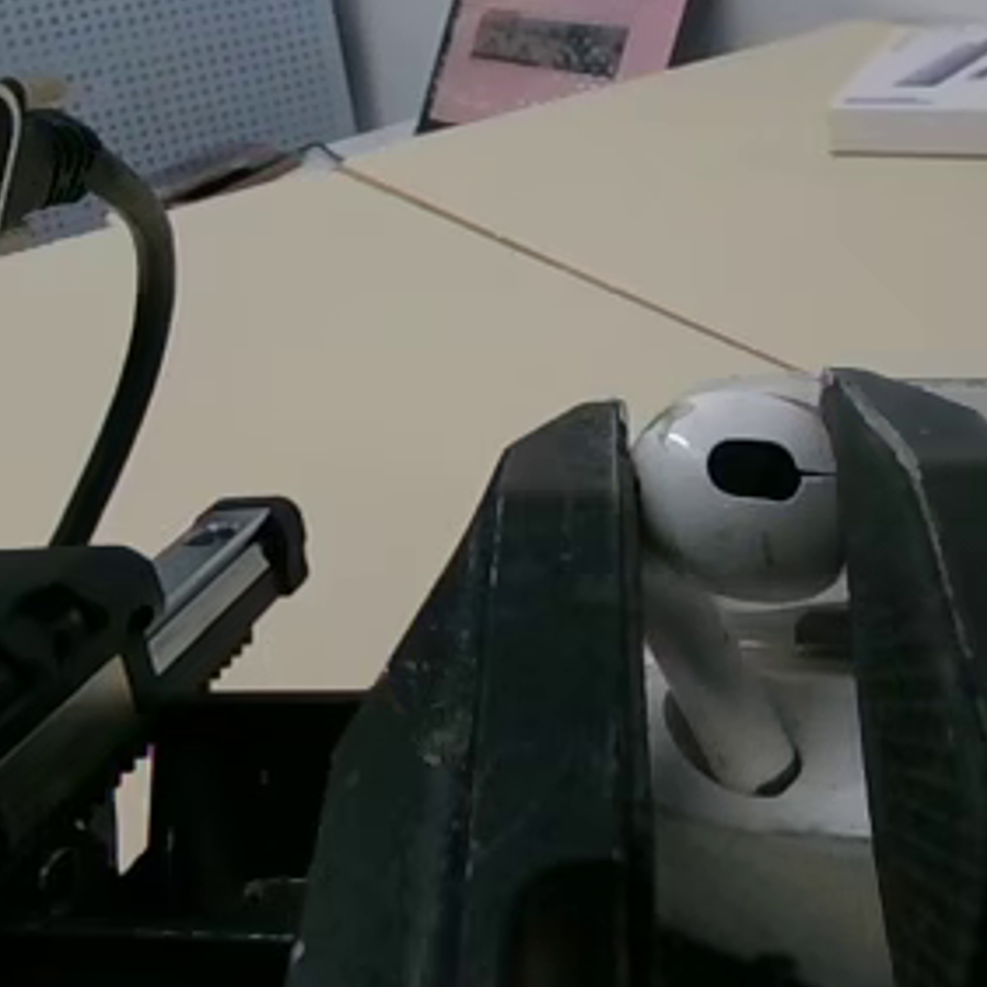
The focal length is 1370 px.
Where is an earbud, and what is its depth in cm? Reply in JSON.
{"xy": [733, 467], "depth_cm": 9.0}
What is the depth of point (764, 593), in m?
0.089
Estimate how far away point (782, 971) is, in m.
0.091
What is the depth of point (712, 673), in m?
0.092
